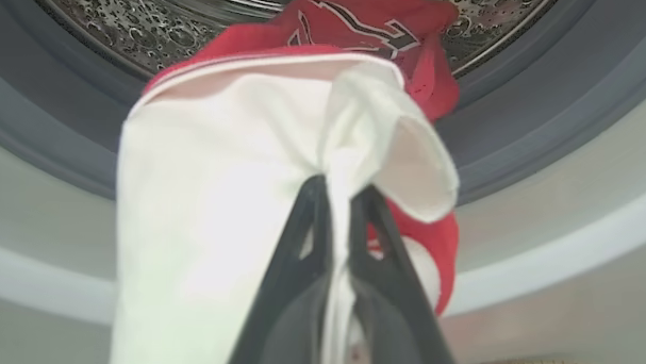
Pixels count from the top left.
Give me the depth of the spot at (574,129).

about 206 mm

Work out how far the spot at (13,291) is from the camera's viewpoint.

about 247 mm

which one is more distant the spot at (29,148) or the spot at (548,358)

the spot at (548,358)

